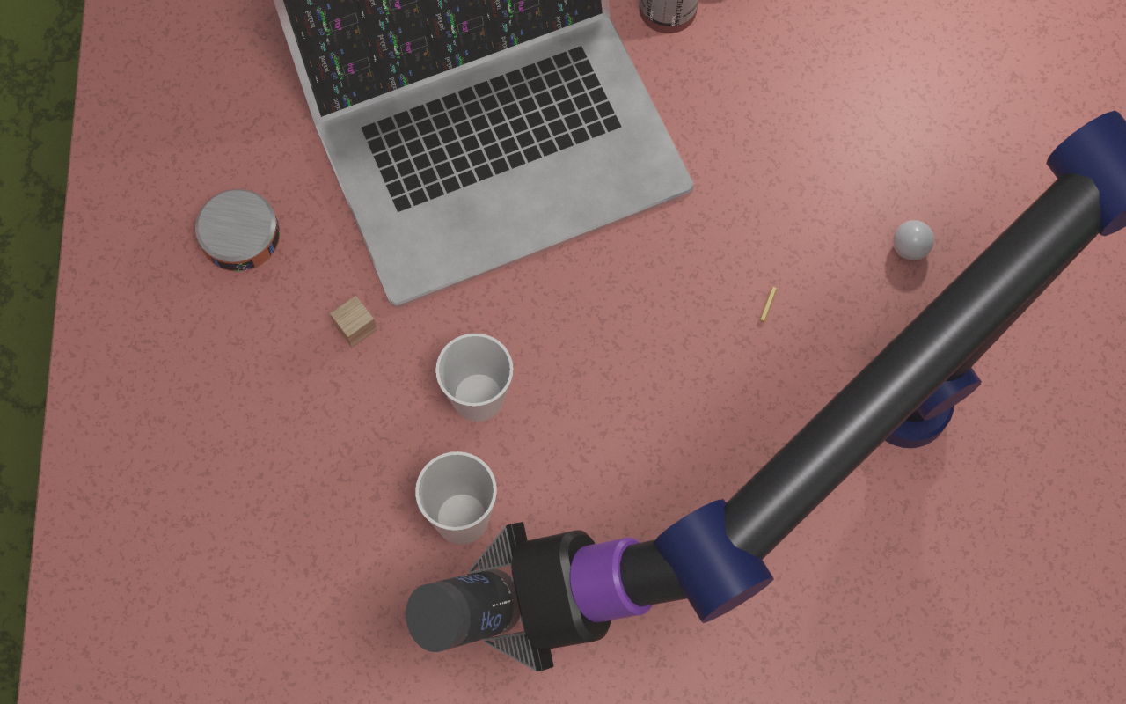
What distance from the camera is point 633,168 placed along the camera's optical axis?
5.632 ft

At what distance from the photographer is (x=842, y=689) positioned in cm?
153.5

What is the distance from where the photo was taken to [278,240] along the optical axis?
1.689 meters

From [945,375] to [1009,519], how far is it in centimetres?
45.8

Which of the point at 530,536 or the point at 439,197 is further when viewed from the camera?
the point at 439,197

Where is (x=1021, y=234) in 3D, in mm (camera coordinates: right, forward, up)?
(346, 1191, 89)

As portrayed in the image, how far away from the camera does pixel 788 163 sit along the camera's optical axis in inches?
68.23

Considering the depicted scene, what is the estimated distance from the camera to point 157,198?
1714 mm

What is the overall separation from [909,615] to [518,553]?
47.6cm

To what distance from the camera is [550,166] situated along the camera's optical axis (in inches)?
67.59

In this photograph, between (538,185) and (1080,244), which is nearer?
(1080,244)

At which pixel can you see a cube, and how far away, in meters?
(354, 321), 1.630 meters

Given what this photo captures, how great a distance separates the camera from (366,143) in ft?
5.660

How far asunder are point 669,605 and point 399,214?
1.658 feet

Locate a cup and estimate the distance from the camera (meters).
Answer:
[475,375], 1.641 meters

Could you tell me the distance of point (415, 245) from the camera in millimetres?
1684

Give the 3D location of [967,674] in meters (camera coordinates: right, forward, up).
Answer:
(0.394, 1.541, -0.314)

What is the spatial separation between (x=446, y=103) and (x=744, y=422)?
48.2 centimetres
